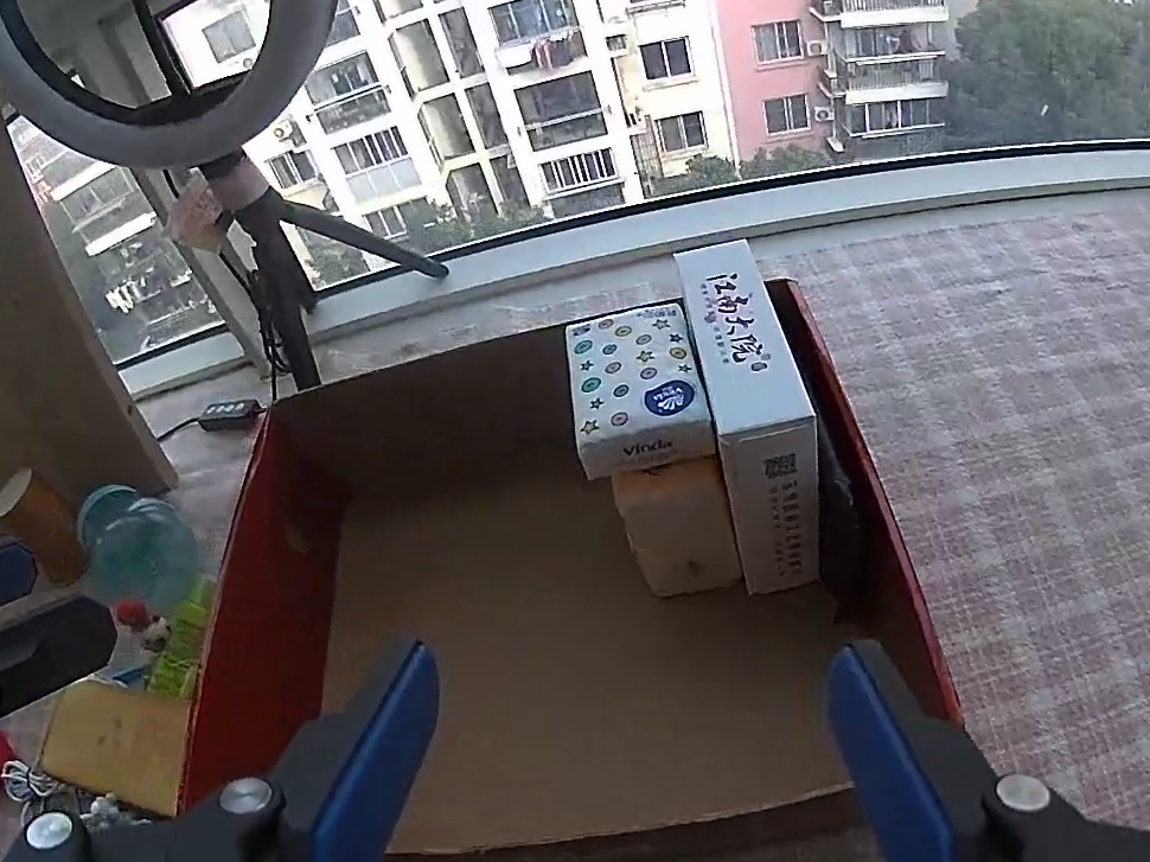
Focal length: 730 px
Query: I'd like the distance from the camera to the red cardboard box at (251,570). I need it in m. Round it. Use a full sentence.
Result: The distance between the lens and the red cardboard box at (251,570) is 0.32 metres.
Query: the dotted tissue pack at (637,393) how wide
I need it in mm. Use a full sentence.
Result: The real-world width of the dotted tissue pack at (637,393) is close to 53 millimetres.
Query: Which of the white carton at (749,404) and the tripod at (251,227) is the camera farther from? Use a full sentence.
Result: Seen from the camera, of the white carton at (749,404) and the tripod at (251,227) the further one is the tripod.
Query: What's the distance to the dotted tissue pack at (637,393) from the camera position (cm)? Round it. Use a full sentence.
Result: The distance between the lens and the dotted tissue pack at (637,393) is 29 centimetres.
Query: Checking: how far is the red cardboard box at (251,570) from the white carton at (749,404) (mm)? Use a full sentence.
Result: Going straight from the red cardboard box at (251,570) to the white carton at (749,404) covers 251 millimetres.
